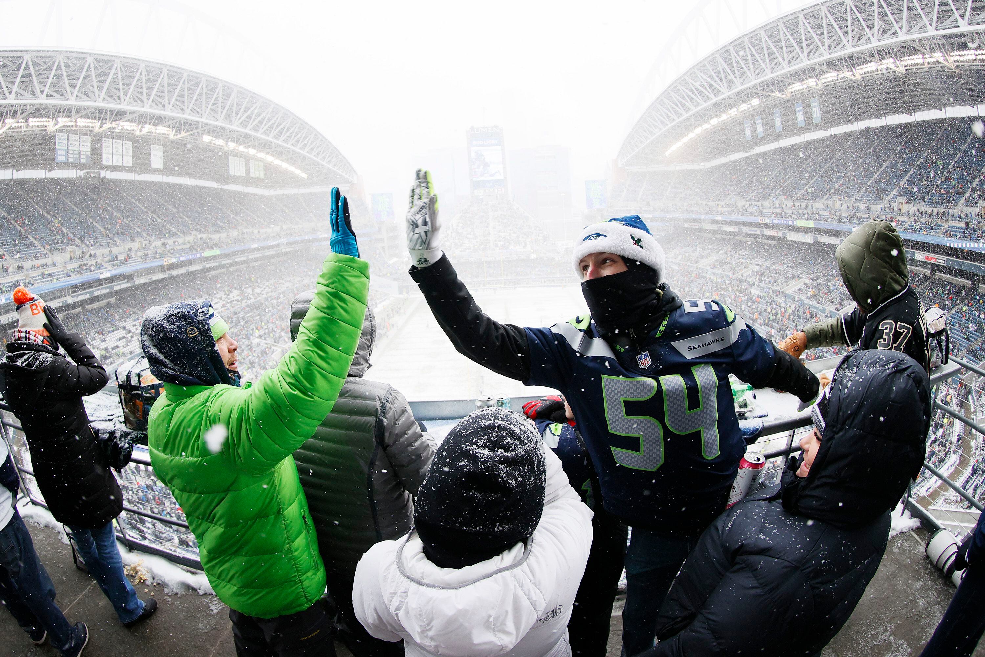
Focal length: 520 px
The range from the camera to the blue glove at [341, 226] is 1.22 meters.
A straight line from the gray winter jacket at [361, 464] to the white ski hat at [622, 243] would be 0.93 meters long.
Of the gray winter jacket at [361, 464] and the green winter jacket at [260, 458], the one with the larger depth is the gray winter jacket.
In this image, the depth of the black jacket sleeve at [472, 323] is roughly 1.33 meters.
